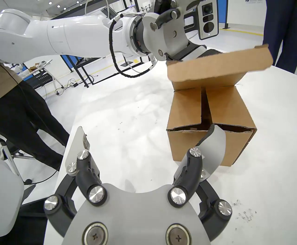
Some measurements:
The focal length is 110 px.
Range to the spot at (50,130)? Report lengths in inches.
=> Roughly 32.6 inches.
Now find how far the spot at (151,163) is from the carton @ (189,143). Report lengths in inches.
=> Roughly 3.2 inches.
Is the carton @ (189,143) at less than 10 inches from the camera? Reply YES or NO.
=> YES.
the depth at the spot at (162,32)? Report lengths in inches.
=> Roughly 5.7 inches.
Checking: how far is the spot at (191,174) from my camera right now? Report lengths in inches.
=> Roughly 2.6 inches.
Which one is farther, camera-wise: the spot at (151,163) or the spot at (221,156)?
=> The spot at (151,163).
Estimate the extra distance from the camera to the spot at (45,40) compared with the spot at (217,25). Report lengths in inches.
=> Roughly 3.3 inches.
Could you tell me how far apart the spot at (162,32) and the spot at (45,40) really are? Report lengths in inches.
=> Roughly 11.5 inches.
